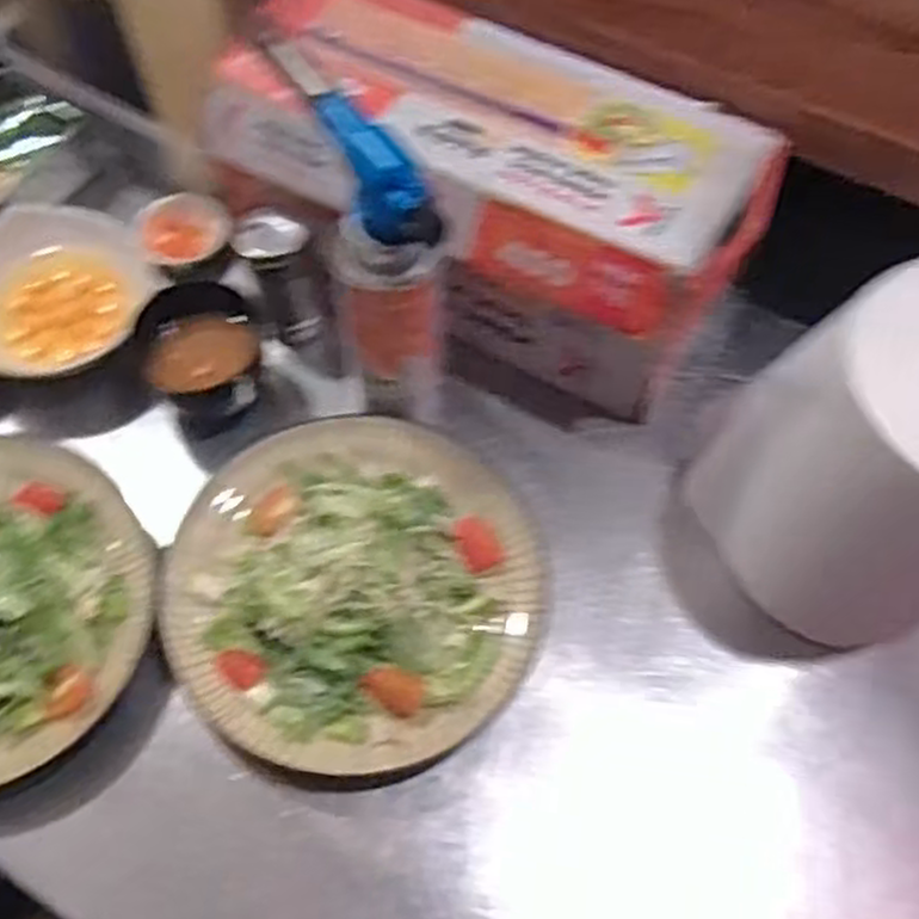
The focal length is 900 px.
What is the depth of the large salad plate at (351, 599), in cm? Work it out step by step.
Endpoints: (160, 599), (547, 599)
Real size ≈ 24.9 cm
Size in the image = 547 - 160 = 387 px
Depth = focal length * real size / size in the image = 900 * 24.9 / 387 = 57.9 cm
